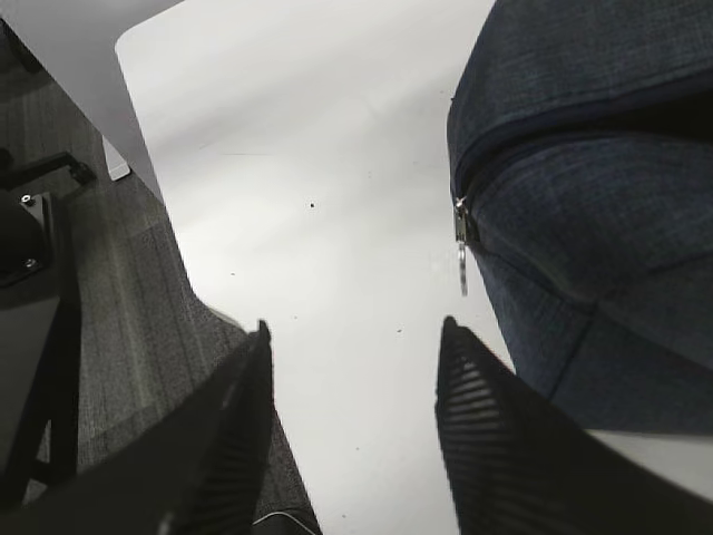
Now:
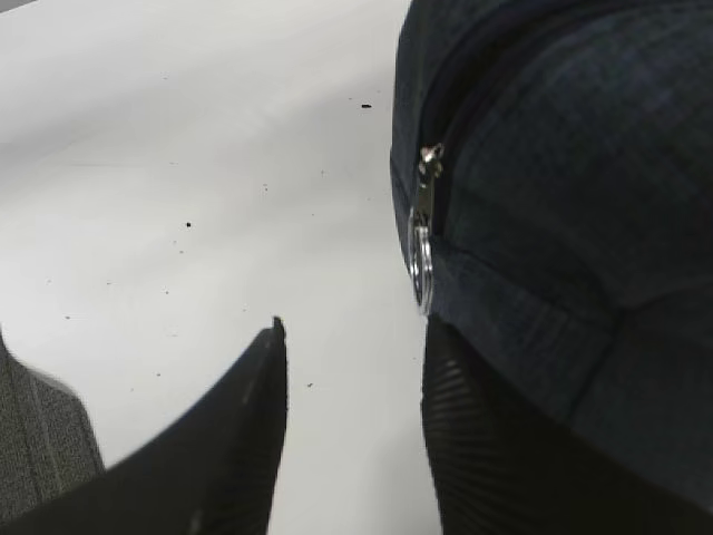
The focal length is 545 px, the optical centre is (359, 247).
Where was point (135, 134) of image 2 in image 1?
[271, 127]
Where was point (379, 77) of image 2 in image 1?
hidden
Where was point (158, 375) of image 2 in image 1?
[295, 317]
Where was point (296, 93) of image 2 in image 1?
[397, 86]
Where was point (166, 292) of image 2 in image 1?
[298, 257]
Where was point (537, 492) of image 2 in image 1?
on the gripper
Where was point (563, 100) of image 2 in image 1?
[520, 194]
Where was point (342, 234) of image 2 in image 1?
[428, 215]
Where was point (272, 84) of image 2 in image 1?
[377, 78]
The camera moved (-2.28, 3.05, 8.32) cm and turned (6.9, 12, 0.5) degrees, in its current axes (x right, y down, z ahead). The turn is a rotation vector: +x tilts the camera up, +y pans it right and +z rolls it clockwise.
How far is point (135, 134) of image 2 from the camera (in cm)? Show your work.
In image 1: (271, 127)
Lens distortion: small
Without the rotation = (271, 127) rotated by (-6.9, -12, -0.5) degrees = (150, 191)
Disparity in y = 191 - 134 = 57 px
Pixels from centre = 191 - 247 = -56 px
Depth = (focal length · move down - pixels from centre · move ahead) / disparity = (545 · 3.05 - (-56) · 8.32) / 57 = (1662.25 - (-465.92)) / 57 = 2128.17 / 57 = 37.3 cm
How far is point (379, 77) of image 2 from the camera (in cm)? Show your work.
In image 1: hidden, so can't triangulate
Depth by eye ≈ 39.3 cm
